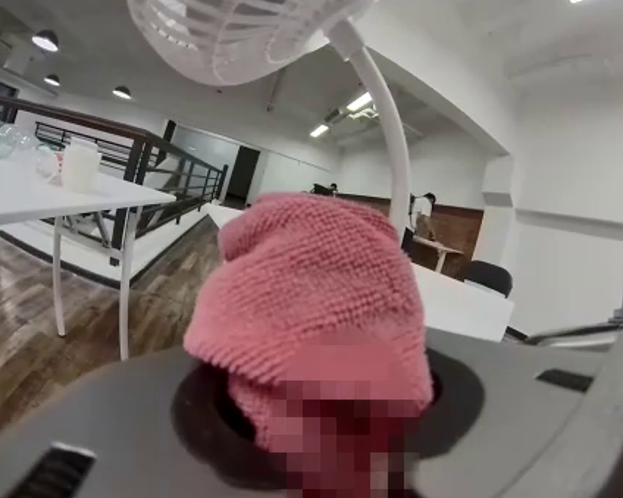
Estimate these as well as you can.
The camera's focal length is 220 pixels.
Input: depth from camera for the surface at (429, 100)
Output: The surface at (429, 100) sits about 1586 mm away.
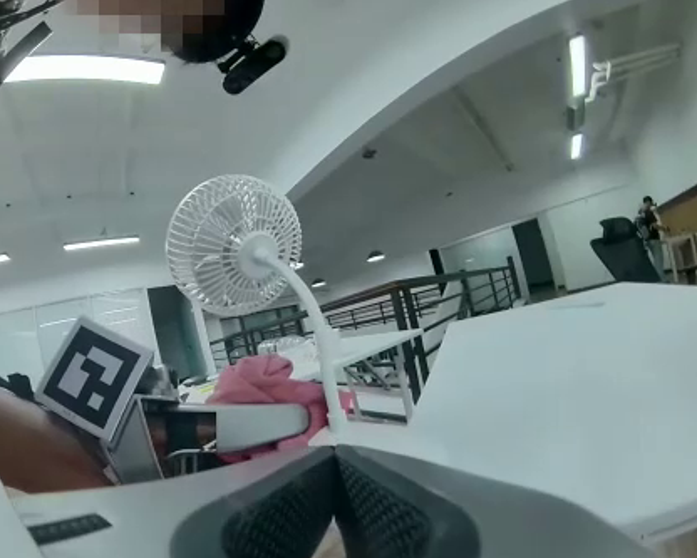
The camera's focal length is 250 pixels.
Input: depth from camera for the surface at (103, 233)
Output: The surface at (103, 233) sits about 3556 mm away.
